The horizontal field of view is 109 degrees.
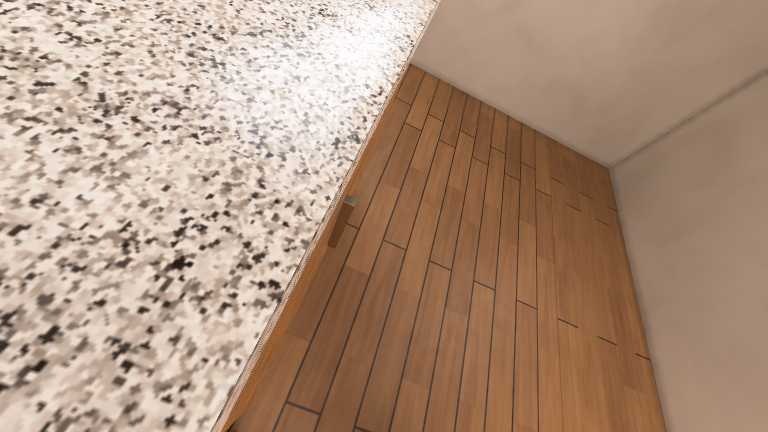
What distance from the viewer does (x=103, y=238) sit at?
17.8 cm

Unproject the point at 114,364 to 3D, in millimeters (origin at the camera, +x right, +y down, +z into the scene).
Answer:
(-147, 81, 152)

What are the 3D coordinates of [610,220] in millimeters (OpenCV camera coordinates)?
(1561, 31, 1922)

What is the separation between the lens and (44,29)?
0.23m

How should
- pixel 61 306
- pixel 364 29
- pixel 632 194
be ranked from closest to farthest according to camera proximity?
pixel 61 306, pixel 364 29, pixel 632 194

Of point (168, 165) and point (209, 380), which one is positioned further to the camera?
point (168, 165)

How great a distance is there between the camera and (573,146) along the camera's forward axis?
2.19 m

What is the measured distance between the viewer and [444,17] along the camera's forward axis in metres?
1.77

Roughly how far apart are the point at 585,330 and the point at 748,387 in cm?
53.9

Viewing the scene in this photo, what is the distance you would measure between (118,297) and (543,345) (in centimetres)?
153.5

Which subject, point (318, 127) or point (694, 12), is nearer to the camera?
point (318, 127)

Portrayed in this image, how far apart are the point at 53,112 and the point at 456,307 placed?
127.1 centimetres

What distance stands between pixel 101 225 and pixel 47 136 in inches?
3.26

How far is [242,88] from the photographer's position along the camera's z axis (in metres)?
0.27

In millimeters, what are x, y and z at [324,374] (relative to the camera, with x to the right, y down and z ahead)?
(-204, 544, 958)

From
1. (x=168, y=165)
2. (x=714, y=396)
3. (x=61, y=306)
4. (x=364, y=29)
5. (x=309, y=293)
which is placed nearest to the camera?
(x=61, y=306)

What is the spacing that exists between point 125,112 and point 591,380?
177.8 centimetres

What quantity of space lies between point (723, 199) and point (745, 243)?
27.4 centimetres

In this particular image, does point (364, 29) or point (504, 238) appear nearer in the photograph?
point (364, 29)

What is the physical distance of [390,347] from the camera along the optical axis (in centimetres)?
106.8

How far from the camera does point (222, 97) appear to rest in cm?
25.9

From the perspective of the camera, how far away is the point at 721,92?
1654 millimetres

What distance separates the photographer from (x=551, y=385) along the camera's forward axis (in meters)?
1.21
